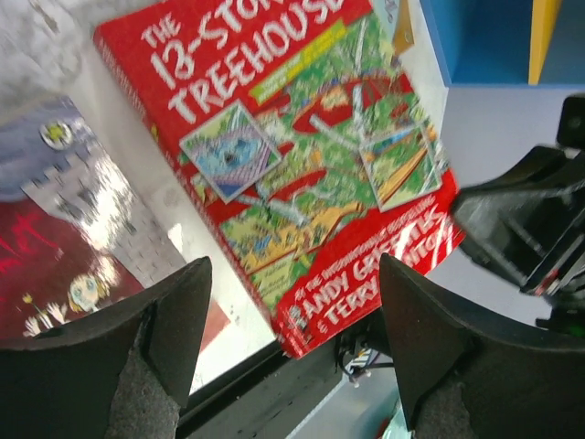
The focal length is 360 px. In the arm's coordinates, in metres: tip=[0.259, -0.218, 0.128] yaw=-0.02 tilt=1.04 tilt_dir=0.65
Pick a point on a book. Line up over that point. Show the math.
Book: pixel (283, 113)
Spot straight below the gripper: (144, 217)
Gap right in the image: about 0.041 m
Gap up in the image: about 0.060 m
Image right, in the arm's axes = (cos(yaw), sin(yaw)) = (cos(-0.02), sin(-0.02)) = (1.000, -0.020)
Image up, in the arm's axes = (-sin(yaw), cos(yaw)) = (0.020, 1.000)
Move = gap right * image right + gap up * image up = 0.041 * (1.000, -0.020) + 0.060 * (0.020, 1.000) = (0.042, 0.059) m
Goal = tip + move = (0.259, -0.218) + (0.042, 0.059) = (0.301, -0.159) m
Length of the move = sqrt(0.042^2 + 0.059^2) = 0.072 m
Lined up before the move (within 0.02 m)? 0.072 >= 0.02, so no
